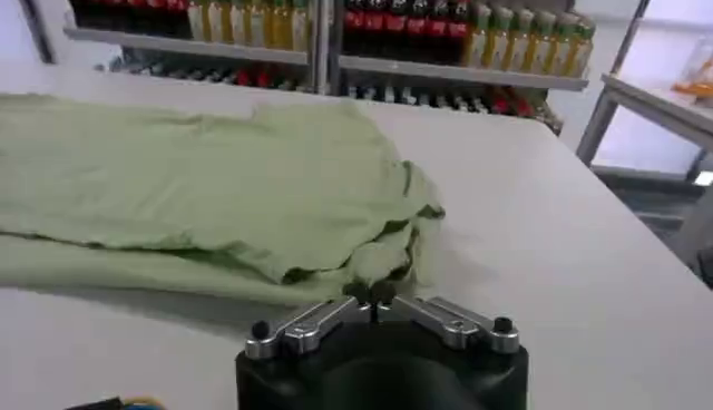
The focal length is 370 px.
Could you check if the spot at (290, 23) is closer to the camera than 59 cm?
No.
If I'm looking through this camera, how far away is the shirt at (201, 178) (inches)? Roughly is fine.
15 in.
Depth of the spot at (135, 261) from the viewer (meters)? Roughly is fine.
0.27 m.
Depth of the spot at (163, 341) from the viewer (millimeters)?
225 mm.
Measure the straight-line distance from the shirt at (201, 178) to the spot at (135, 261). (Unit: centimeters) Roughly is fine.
13 cm.
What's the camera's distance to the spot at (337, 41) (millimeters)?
1268 mm.
